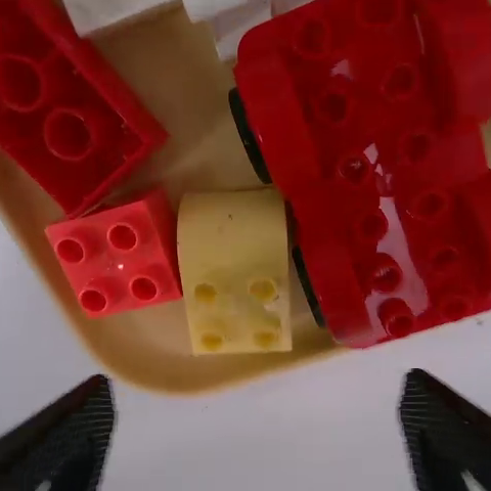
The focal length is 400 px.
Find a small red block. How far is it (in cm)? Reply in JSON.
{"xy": [116, 253], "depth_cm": 12.2}
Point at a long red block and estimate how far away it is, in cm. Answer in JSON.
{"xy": [44, 97], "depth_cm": 10.3}
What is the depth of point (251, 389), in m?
0.16
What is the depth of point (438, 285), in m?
0.11
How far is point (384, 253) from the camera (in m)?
0.11
